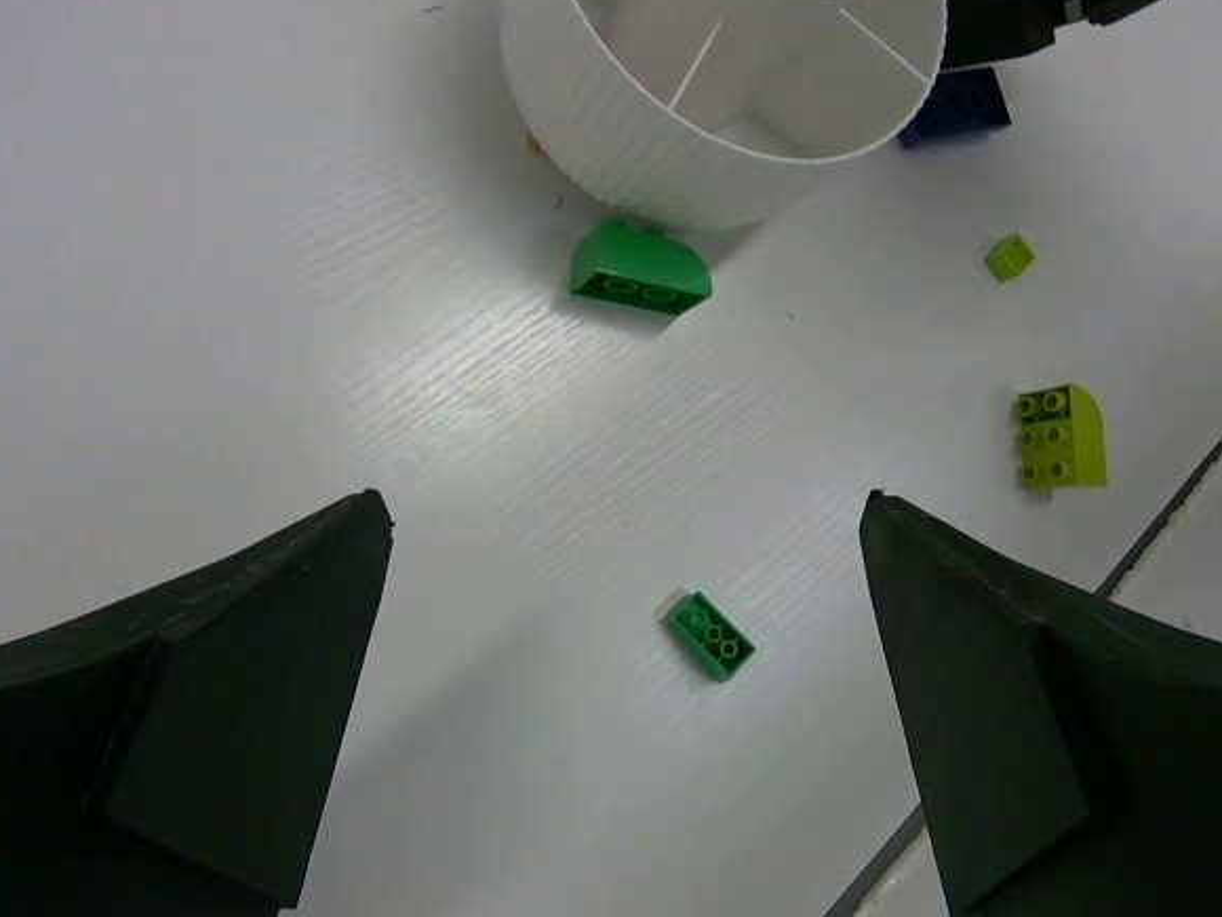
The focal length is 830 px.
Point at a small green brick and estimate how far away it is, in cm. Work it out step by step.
Location: (704, 631)
Opposite edges: (677, 606), (738, 667)
Span in the image = √((738 - 677)² + (667 - 606)²) = 86 px
Actual span ≈ 3.3 cm
Depth = focal length × actual span / span in the image = 830 × 3.3 / 86 = 31.8 cm
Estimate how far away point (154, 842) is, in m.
0.081
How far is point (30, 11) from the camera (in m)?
0.268
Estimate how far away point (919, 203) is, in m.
0.399
